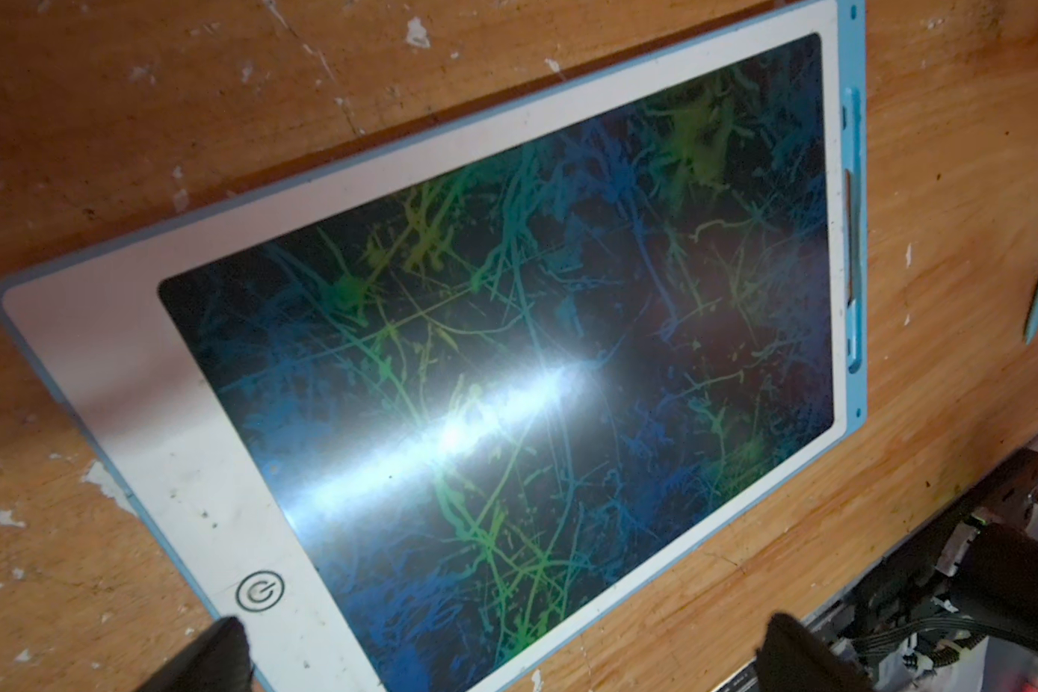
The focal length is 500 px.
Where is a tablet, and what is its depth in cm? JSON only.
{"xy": [433, 385], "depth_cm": 15.8}
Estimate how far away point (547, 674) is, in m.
0.218
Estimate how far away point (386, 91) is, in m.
0.134
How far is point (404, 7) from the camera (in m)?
0.131
